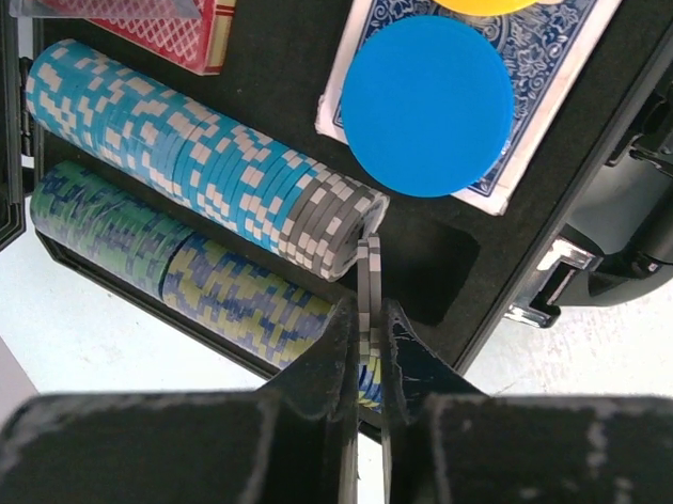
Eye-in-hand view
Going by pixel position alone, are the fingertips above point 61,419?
yes
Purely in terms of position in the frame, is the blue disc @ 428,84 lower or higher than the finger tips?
higher
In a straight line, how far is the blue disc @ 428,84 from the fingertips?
7.0 centimeters
